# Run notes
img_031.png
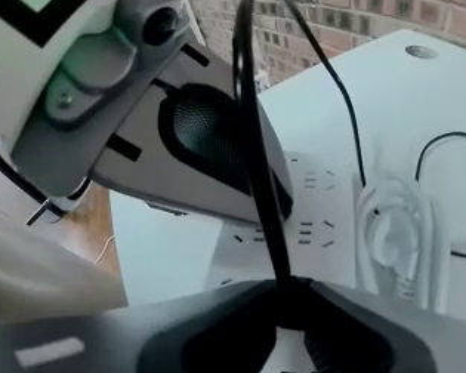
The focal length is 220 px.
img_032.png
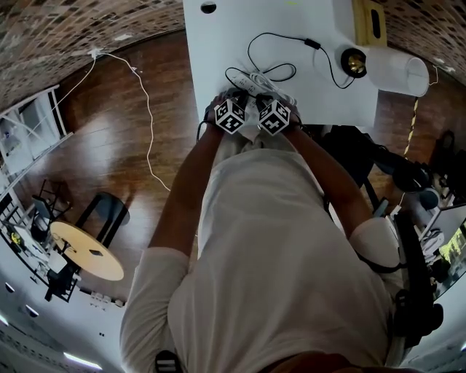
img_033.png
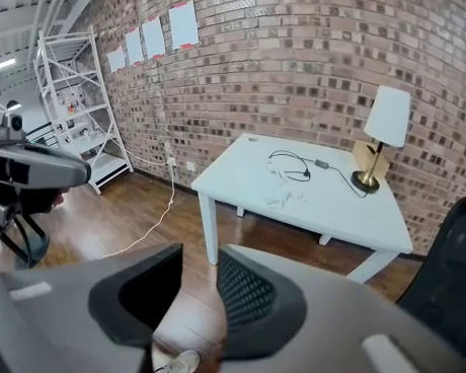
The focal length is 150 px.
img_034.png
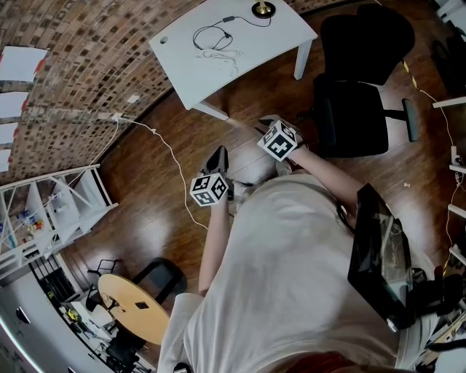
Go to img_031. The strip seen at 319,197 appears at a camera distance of one hundred forty-four millimetres.
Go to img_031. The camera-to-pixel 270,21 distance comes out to seven hundred thirty-six millimetres.
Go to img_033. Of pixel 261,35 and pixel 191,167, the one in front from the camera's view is pixel 261,35.
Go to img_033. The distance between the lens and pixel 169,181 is one thousand six hundred fifty-four millimetres.
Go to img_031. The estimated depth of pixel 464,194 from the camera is one hundred twenty-one millimetres.
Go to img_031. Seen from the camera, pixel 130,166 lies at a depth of ninety-three millimetres.
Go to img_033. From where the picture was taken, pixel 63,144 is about one thousand three hundred seventy-six millimetres away.
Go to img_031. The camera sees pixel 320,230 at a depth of one hundred thirty-one millimetres.
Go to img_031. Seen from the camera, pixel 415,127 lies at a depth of one hundred seventy-six millimetres.
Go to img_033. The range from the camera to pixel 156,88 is nine hundred ninety-five millimetres.
